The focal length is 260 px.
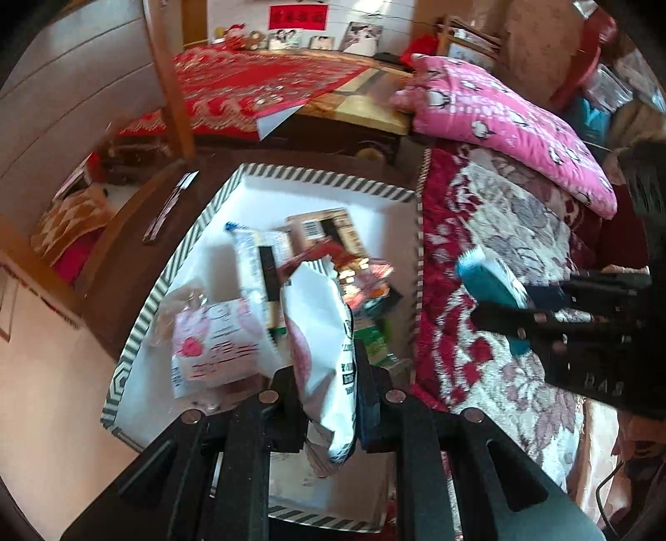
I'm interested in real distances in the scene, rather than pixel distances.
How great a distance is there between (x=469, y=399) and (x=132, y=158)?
1303mm

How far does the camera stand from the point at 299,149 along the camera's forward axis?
59.8 cm

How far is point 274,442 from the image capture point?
6.6 cm

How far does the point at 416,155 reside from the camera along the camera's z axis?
0.513 metres

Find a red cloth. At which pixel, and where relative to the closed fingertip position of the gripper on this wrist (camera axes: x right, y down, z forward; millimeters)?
(258, 83), offset (-220, -628, 446)

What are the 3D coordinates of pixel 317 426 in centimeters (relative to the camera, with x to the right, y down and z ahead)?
(-0.4, 4.4, 6.9)

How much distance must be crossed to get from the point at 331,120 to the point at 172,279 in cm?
48.2

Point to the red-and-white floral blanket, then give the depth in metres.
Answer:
(491,234), 0.329 metres

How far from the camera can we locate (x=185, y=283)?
8.50 inches

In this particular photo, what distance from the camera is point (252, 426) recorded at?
2.42 inches

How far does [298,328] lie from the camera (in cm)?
7.5

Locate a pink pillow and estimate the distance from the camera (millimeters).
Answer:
(508,125), 344 millimeters

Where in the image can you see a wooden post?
(170, 78)

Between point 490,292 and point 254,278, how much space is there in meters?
0.171

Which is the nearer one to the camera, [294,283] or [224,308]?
[294,283]

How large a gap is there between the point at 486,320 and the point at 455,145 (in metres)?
0.452

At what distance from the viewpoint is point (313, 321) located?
0.250 feet

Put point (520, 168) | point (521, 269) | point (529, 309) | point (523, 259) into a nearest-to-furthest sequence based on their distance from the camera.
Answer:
point (529, 309)
point (521, 269)
point (523, 259)
point (520, 168)

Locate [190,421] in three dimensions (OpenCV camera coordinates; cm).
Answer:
(-4.3, 4.3, 6.1)

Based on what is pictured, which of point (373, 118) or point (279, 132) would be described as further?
point (279, 132)

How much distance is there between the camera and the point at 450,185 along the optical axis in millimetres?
390
